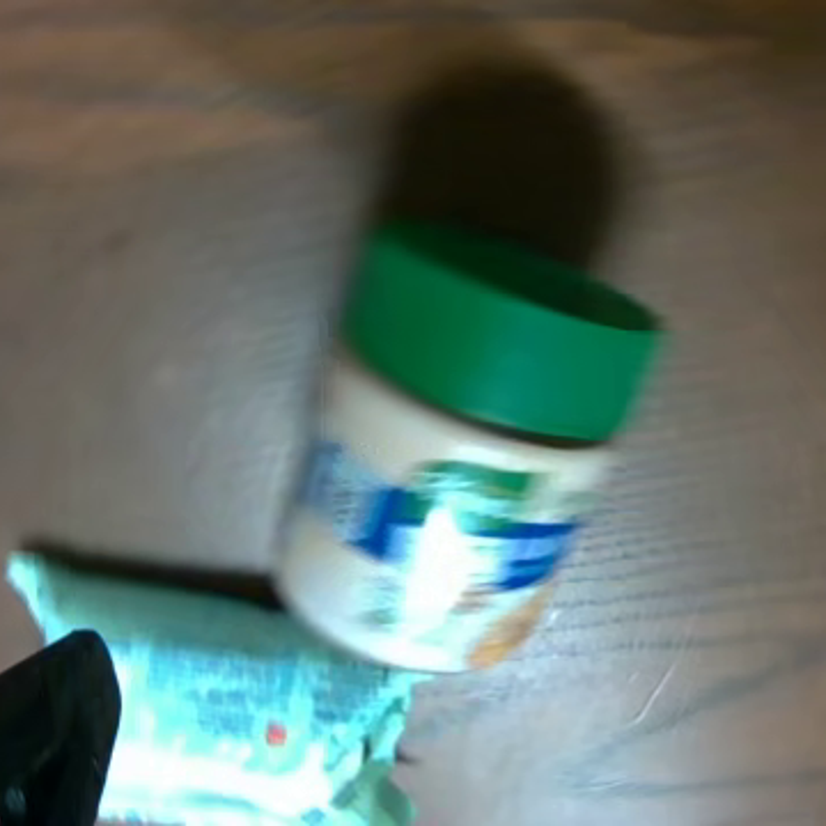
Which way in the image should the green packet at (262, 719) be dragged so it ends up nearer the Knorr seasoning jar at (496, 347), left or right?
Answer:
right
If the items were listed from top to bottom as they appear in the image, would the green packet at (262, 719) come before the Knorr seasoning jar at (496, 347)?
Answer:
no
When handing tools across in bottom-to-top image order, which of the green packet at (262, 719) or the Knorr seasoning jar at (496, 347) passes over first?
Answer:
the green packet
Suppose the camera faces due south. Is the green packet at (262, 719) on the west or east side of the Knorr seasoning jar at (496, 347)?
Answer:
east
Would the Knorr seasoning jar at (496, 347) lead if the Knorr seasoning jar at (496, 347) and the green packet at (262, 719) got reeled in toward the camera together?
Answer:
yes
